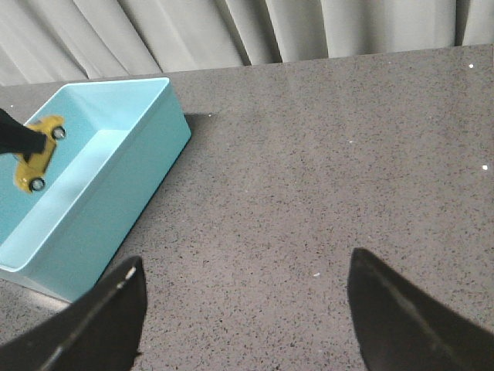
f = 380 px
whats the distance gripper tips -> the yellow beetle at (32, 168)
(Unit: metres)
0.423

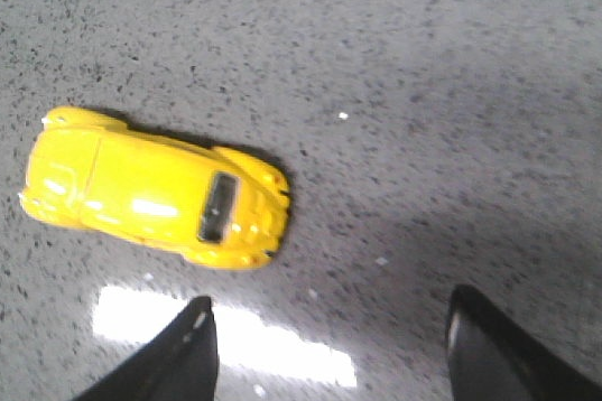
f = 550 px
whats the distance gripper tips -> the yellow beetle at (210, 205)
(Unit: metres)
0.101

